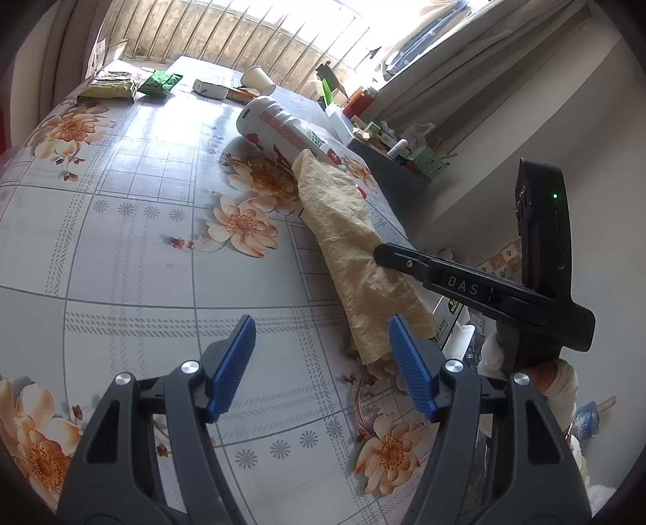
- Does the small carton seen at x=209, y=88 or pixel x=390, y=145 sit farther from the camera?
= pixel x=390, y=145
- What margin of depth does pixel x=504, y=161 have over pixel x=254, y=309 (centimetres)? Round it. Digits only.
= 78
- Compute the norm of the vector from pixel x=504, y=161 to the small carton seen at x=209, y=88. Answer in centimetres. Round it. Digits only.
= 132
